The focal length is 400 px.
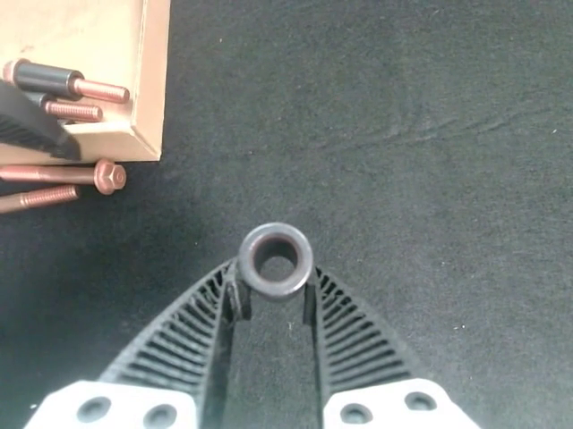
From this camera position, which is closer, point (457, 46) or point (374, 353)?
point (374, 353)

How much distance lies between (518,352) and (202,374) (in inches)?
7.21

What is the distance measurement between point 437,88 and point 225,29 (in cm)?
14.2

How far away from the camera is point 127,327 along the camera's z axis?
0.22 m

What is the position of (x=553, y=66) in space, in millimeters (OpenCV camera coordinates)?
(158, -92, 249)

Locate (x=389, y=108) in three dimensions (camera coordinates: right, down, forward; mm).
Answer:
(56, -65, 246)

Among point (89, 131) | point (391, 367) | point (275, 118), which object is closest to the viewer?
point (391, 367)

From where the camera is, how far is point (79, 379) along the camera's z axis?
0.701 feet

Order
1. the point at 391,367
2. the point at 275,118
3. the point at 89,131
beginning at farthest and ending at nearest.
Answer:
1. the point at 275,118
2. the point at 89,131
3. the point at 391,367

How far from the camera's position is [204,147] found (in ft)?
0.80

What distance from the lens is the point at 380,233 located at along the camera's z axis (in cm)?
22.6

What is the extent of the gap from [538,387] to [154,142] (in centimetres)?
24.2

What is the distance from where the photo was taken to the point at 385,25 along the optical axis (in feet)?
0.86

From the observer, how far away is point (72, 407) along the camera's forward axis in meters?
0.07

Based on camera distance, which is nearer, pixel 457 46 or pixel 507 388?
pixel 507 388

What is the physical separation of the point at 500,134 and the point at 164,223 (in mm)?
204

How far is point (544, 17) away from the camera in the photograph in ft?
0.85

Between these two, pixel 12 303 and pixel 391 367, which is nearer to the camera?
pixel 391 367

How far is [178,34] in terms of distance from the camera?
0.877ft

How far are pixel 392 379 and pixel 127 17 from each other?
11.18 inches

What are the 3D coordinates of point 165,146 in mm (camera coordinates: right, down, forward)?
(-81, -42, 247)

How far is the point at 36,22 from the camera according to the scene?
0.27 m

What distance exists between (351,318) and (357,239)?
12.5cm
